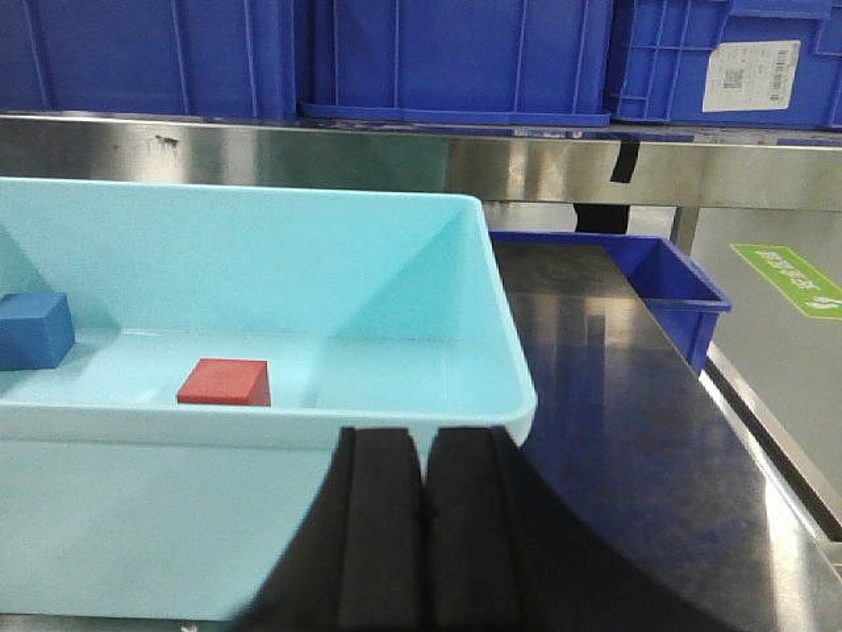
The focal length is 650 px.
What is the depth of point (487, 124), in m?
0.746
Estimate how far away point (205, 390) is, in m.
0.314
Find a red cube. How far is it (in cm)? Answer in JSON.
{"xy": [224, 382], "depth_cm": 32.1}
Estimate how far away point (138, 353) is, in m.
0.410
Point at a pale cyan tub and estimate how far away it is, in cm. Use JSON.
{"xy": [132, 527], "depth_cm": 21.6}
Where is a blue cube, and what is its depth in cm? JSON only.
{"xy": [34, 329], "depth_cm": 37.7}
